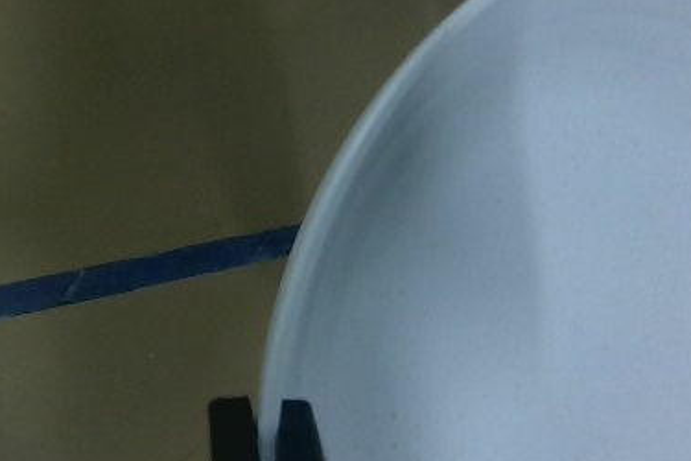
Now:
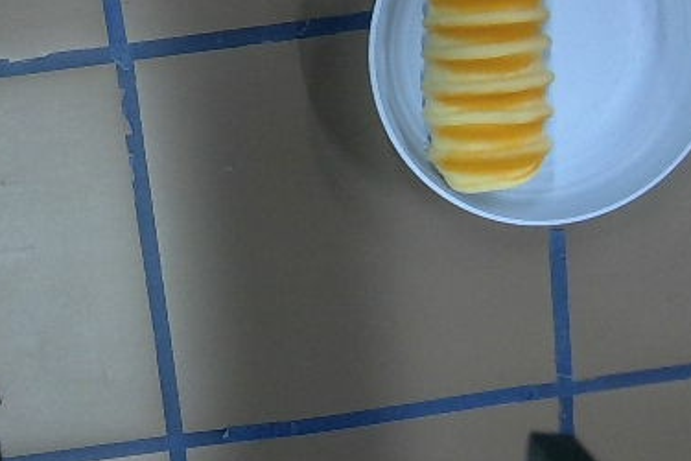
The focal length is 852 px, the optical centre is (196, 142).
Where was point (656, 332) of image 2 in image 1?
out of view
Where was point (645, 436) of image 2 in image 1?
out of view
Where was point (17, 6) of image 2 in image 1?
out of view
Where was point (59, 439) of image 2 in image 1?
out of view
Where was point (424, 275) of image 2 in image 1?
out of view
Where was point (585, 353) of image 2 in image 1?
out of view
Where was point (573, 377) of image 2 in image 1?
out of view
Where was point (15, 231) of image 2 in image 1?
out of view
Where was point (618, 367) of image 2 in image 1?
out of view
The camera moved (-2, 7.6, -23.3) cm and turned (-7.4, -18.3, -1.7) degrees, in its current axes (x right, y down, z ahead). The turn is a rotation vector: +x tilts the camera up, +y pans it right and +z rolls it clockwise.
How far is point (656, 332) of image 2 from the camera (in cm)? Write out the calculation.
Same point in image 1: out of view, so can't triangulate
Depth ≈ 52.1 cm
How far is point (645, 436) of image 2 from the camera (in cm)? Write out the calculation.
Same point in image 1: out of view, so can't triangulate
Depth ≈ 53.2 cm
